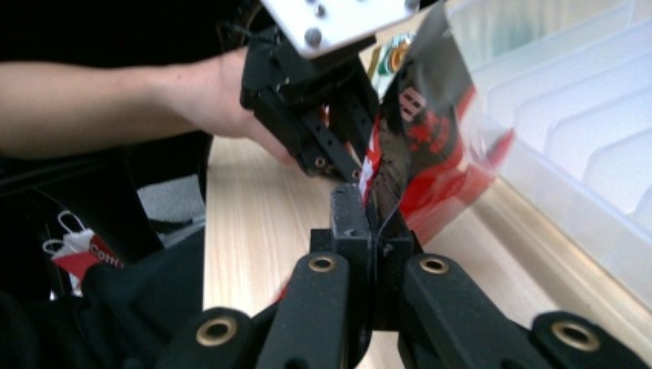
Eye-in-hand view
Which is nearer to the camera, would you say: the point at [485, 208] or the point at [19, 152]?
point at [485, 208]
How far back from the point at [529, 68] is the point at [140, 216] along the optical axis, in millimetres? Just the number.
247
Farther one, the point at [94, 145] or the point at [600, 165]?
point at [94, 145]
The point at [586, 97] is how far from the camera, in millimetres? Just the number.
187
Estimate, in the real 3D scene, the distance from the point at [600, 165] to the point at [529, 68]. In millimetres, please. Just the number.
74
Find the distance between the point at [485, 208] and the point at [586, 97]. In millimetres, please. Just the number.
83
